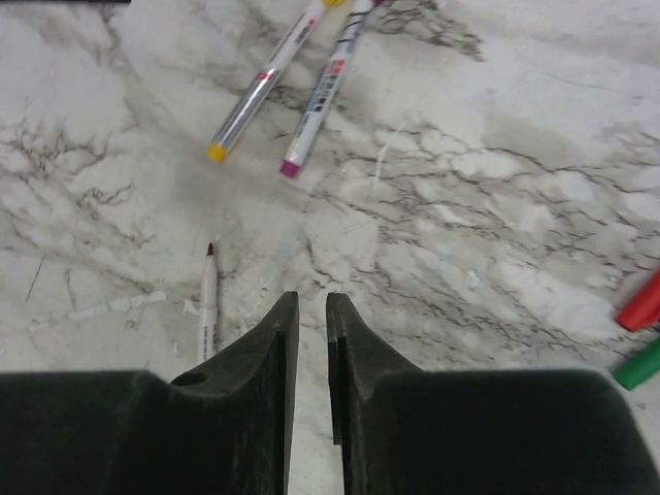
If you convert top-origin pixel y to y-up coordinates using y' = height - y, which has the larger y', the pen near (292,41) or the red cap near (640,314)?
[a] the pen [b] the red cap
a
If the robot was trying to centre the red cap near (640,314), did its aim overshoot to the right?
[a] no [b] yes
a
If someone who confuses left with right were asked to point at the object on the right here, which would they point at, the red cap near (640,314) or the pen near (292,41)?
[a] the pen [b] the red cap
a
